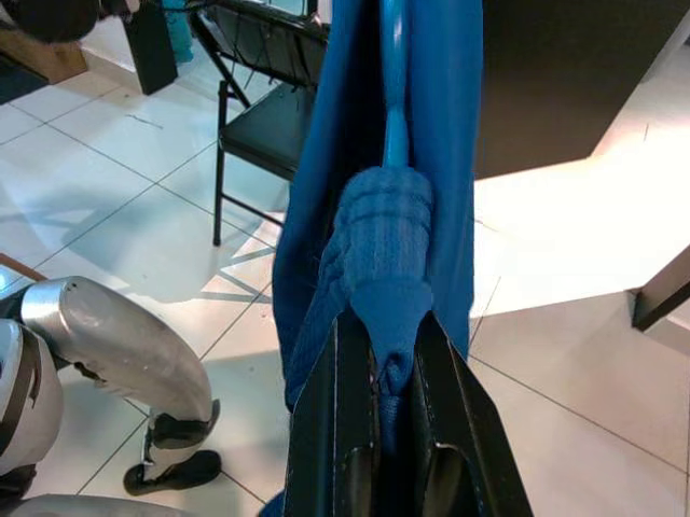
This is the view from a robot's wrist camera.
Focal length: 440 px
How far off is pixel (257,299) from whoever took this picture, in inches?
45.1 in

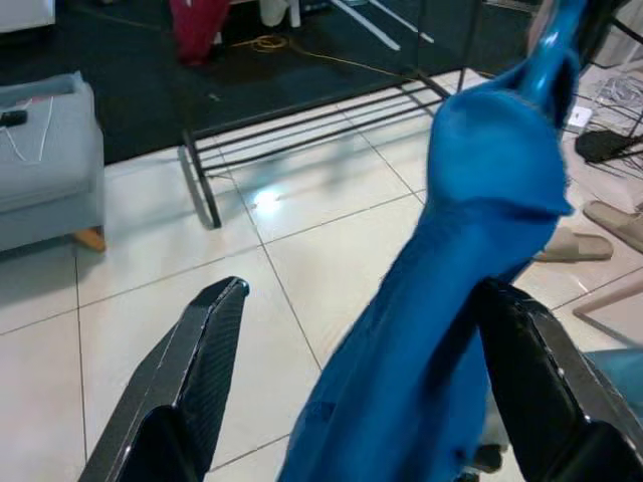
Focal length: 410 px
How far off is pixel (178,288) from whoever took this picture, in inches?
41.8 in

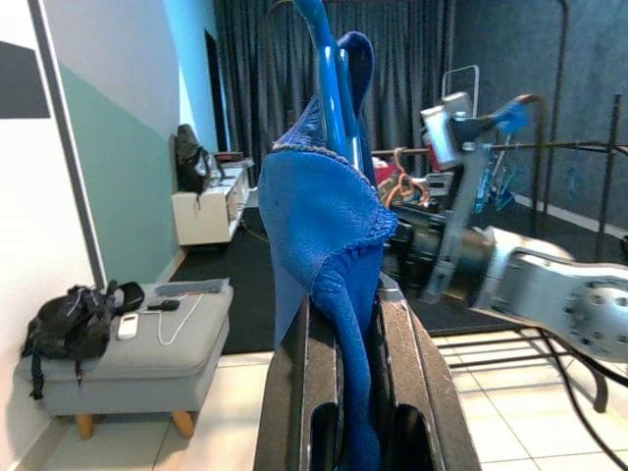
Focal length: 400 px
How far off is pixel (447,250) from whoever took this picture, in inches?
10.8 in

